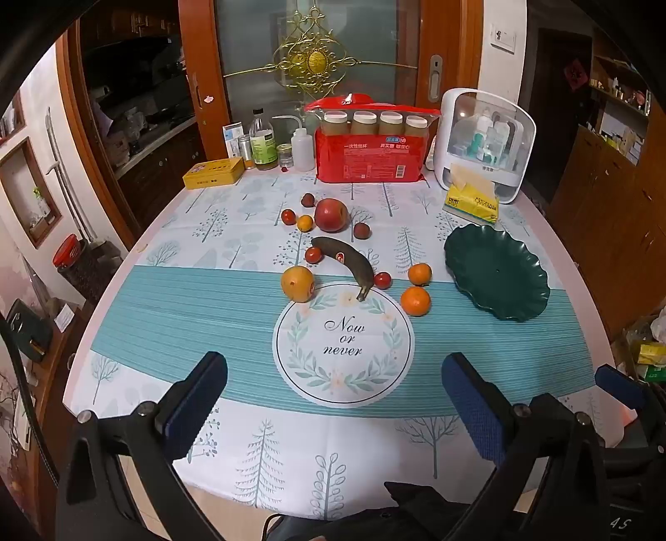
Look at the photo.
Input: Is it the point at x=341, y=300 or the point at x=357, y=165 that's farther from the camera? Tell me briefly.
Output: It would be the point at x=357, y=165.
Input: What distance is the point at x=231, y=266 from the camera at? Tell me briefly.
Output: Somewhere near 0.462 metres.
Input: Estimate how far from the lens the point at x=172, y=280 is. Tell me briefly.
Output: Estimated at 0.445 metres.
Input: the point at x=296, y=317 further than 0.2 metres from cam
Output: yes
